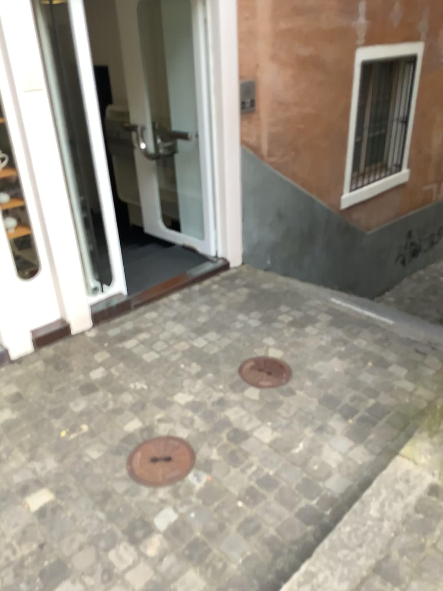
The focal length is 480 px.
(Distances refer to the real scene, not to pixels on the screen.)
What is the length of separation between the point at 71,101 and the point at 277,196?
1965 millimetres

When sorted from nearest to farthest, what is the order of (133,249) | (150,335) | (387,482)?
(387,482), (150,335), (133,249)

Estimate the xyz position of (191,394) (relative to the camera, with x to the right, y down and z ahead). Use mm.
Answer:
(-157, 571, 2605)

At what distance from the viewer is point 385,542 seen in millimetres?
1615

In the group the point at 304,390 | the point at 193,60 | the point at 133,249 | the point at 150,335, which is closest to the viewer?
the point at 304,390

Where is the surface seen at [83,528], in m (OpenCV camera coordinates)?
(-0.53, 0.92, 1.85)

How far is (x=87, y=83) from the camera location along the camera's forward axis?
279cm

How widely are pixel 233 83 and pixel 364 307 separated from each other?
187cm

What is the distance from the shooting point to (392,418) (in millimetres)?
2396

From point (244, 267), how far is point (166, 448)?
2.16 meters

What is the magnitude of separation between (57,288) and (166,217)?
1899mm

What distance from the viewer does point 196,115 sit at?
145 inches

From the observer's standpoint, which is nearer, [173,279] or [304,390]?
[304,390]

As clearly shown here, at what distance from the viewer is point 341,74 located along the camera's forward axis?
4.40 meters

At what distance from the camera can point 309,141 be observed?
4320 millimetres

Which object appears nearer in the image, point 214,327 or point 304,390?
point 304,390

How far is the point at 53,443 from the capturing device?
2.28 meters

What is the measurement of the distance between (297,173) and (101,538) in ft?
11.2

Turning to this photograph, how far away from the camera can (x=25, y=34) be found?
2398 millimetres

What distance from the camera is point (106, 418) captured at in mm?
2438

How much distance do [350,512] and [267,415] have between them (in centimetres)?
74

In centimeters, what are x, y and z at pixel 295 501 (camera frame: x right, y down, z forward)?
(30, 86, 195)
